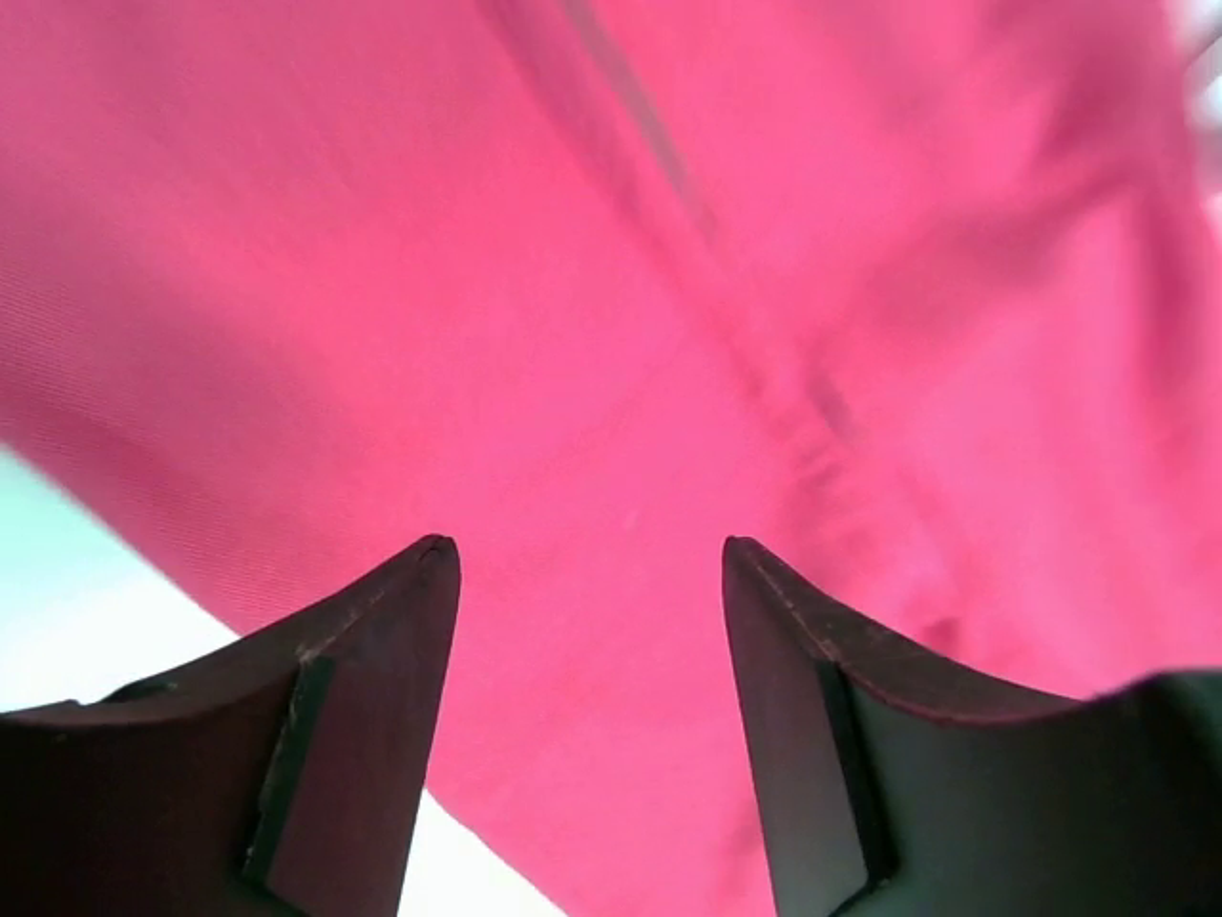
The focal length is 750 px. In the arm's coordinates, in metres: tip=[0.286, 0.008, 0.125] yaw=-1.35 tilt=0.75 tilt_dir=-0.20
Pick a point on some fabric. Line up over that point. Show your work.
Fabric: pixel (583, 287)
Spot straight below the gripper: (481, 449)
Offset right in the picture ≈ 0.037 m
Offset up in the picture ≈ 0.053 m
Picture right, in the arm's axes = (cos(yaw), sin(yaw)) = (cos(-1.35), sin(-1.35)) = (0.219, -0.976)
Picture up, in the arm's axes = (-sin(yaw), cos(yaw)) = (0.976, 0.219)
Move = offset right * picture right + offset up * picture up = 0.037 * (0.219, -0.976) + 0.053 * (0.976, 0.219) = (0.060, -0.025) m
Target = tip + move = (0.286, 0.008) + (0.060, -0.025) = (0.346, -0.017) m
Length of the move = sqrt(0.060^2 + (-0.025)^2) = 0.065 m
Lined up before moving (within 0.02 m)? 0.065 >= 0.02, so no
